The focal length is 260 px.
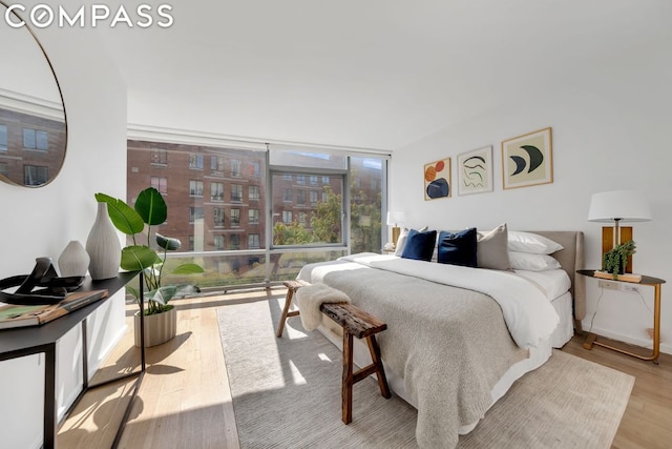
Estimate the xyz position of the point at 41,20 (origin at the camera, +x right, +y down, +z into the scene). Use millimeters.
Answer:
(-1507, -1043, 1309)

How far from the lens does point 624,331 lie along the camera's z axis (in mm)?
2246

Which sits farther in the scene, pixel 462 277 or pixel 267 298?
pixel 267 298

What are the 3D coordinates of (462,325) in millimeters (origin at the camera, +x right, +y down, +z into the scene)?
(641, 511, 1296)

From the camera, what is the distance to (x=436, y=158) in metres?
4.02

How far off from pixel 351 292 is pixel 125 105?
282 cm

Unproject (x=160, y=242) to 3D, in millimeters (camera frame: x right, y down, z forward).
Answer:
(-1744, 177, 2535)

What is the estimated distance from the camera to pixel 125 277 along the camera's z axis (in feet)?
5.42

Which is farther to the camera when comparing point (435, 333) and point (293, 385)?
point (293, 385)

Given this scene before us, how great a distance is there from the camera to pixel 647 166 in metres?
2.08

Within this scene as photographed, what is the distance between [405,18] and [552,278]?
2406 mm

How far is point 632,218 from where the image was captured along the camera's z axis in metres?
1.90

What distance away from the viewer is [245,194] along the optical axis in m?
4.22

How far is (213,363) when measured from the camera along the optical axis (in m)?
2.06

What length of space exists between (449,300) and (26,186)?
2198 millimetres

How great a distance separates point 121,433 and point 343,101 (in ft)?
10.6

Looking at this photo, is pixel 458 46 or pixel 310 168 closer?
pixel 458 46

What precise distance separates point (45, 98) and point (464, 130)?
4.01 m

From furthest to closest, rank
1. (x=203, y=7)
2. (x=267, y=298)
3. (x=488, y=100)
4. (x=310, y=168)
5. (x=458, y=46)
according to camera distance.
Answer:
(x=310, y=168) > (x=267, y=298) > (x=488, y=100) > (x=458, y=46) > (x=203, y=7)

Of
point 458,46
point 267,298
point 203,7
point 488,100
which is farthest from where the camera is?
point 267,298

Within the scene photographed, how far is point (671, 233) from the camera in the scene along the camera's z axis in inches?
78.1

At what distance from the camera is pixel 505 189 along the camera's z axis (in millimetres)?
3076

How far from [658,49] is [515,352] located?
2.64m
